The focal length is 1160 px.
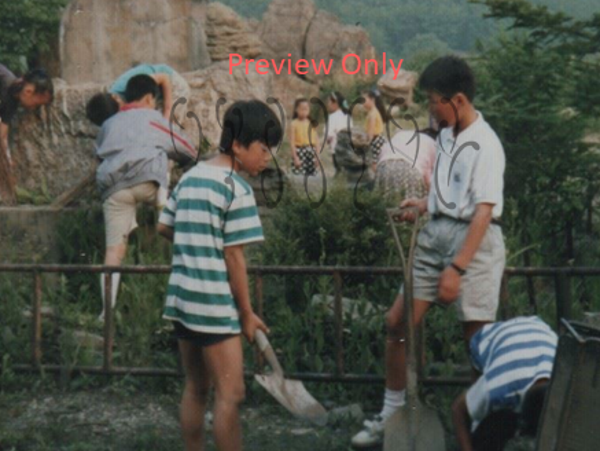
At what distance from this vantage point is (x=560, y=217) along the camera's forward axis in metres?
5.92

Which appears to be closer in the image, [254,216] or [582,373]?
[582,373]

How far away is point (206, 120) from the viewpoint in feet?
21.0

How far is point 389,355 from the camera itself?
13.4 feet

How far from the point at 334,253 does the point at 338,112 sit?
73cm

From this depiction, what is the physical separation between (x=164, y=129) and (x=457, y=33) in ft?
5.02

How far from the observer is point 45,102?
22.8 ft

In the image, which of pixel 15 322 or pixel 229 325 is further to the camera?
pixel 15 322

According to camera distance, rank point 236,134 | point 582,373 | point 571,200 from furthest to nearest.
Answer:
point 571,200
point 236,134
point 582,373

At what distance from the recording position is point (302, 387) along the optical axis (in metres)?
4.58

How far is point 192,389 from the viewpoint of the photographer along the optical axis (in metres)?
3.77

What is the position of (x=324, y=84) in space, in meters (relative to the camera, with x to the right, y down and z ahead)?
(0.11, -0.65, 5.32)

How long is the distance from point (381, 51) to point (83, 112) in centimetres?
240

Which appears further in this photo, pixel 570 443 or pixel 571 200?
pixel 571 200

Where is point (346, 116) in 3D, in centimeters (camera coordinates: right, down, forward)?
(21, -50, 524)

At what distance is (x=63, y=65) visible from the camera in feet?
24.0

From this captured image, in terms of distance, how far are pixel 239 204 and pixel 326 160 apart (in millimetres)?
2051

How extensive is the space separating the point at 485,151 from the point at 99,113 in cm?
282

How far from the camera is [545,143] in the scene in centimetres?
584

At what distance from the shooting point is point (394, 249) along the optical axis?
548 cm

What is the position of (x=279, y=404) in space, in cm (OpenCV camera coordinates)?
(-8, 71, 464)

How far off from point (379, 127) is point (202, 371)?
188 cm

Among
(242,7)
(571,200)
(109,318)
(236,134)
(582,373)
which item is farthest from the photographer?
(242,7)
